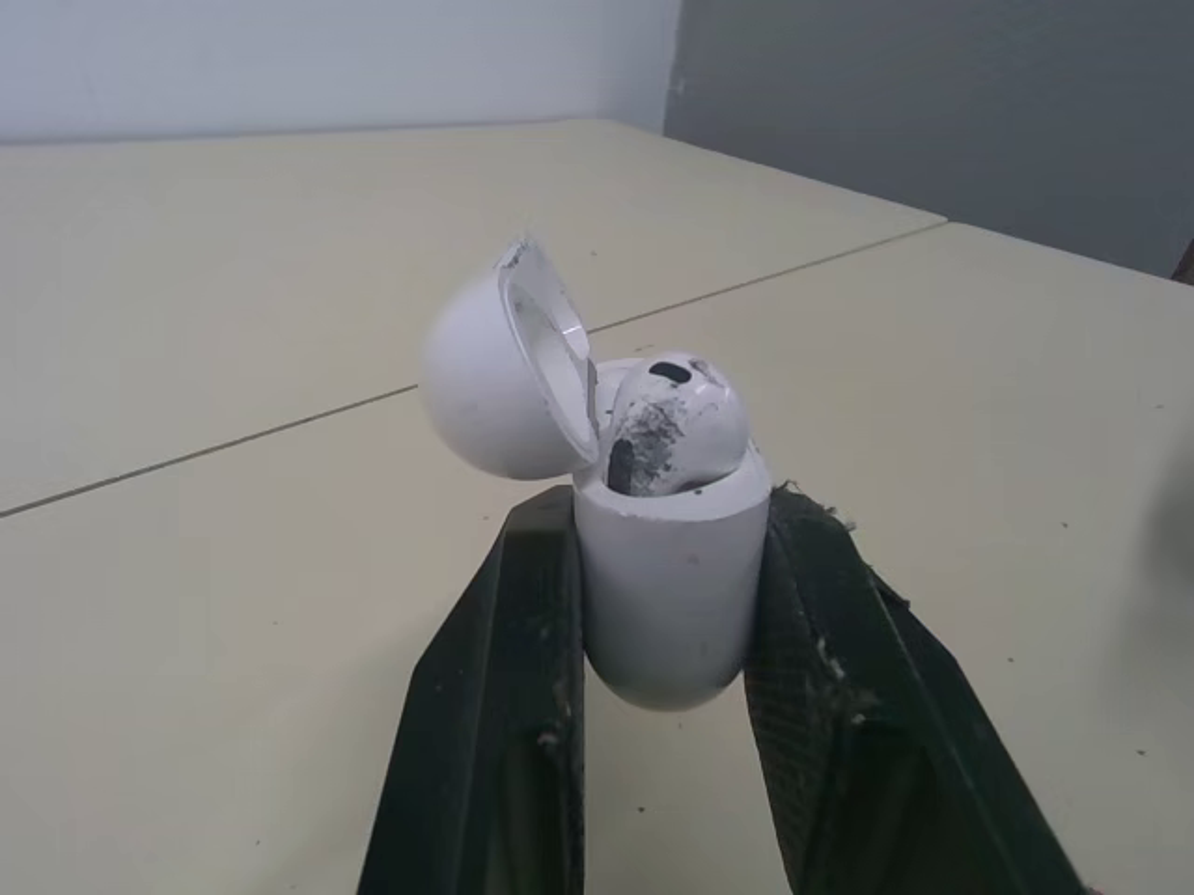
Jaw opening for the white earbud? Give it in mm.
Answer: The real-world width of the white earbud is close to 14 mm.
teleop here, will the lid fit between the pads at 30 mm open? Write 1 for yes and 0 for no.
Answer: 1
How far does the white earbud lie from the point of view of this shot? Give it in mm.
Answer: The z-distance from the camera to the white earbud is 70 mm.
